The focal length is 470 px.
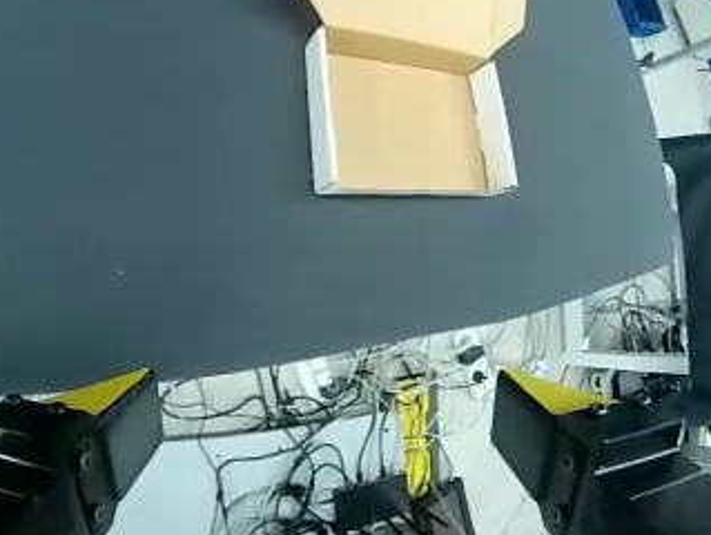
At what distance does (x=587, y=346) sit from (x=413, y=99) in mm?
1549

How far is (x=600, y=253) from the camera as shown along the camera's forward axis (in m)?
0.568

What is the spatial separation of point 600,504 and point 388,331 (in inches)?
14.19

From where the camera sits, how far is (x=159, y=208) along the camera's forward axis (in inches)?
13.31

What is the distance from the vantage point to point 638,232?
62.0cm

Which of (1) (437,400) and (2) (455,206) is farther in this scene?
(1) (437,400)

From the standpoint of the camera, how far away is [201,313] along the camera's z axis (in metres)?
0.349

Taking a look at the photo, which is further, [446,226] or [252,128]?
[446,226]

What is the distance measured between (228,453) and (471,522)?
813 mm

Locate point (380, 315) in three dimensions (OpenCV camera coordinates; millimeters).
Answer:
(22, 43, 416)

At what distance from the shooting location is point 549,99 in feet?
1.786

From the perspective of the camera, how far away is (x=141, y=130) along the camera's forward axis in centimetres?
33.4

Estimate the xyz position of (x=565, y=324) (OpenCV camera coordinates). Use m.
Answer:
(0.765, 0.221, 1.595)

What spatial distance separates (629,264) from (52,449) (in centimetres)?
70.1

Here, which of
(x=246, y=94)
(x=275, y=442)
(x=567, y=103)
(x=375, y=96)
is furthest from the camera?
(x=275, y=442)

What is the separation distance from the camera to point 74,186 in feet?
1.013

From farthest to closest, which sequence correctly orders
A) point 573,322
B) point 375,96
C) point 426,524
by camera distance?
1. point 573,322
2. point 426,524
3. point 375,96

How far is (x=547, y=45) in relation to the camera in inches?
21.99

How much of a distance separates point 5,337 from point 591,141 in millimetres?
701

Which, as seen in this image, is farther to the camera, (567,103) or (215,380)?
(215,380)

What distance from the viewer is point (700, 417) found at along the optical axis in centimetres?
99.2

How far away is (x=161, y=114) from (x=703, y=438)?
2.130 m

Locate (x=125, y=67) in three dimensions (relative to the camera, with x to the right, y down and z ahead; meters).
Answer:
(-0.189, -0.162, 0.328)
